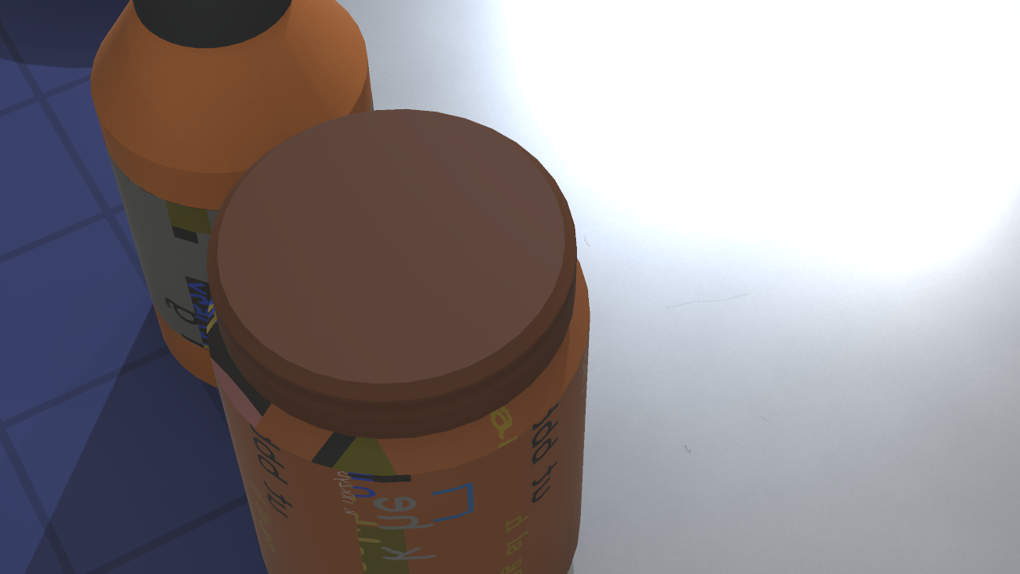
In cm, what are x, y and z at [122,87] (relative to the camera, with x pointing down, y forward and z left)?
(-3.7, 32.5, 7.3)

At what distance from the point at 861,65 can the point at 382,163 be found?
0.621 feet

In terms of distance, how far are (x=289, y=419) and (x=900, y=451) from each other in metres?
0.15

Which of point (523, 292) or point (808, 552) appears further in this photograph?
point (808, 552)

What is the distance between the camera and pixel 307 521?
30.2 centimetres

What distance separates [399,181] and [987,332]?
165mm

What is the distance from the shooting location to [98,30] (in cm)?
45.2

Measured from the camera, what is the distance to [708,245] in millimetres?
409

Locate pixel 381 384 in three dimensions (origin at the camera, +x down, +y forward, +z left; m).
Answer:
(0.015, 0.268, 0.020)

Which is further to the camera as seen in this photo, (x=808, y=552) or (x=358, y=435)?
(x=808, y=552)

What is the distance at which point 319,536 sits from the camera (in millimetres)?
304

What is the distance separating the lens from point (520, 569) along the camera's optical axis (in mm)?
323

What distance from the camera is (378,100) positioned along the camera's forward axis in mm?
437

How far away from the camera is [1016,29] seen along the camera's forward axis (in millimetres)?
450

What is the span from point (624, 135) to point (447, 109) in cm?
4.5

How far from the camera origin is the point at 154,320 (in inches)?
15.61

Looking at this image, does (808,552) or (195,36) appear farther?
(808,552)
